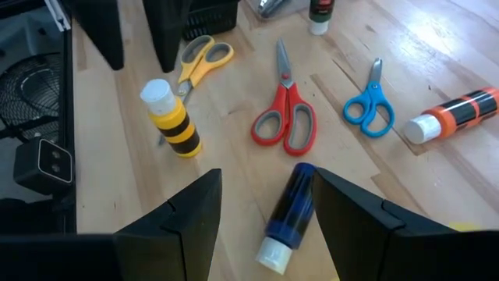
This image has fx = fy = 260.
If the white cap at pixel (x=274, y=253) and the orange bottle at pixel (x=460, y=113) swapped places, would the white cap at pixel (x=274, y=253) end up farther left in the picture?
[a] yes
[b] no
[b]
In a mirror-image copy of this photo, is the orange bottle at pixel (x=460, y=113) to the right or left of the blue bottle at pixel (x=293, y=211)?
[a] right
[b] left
[b]
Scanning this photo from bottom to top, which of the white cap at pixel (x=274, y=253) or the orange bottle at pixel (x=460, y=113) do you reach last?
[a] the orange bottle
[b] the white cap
[a]
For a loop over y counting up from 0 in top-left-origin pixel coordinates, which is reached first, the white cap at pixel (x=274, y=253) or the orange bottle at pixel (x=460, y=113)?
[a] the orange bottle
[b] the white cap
[a]
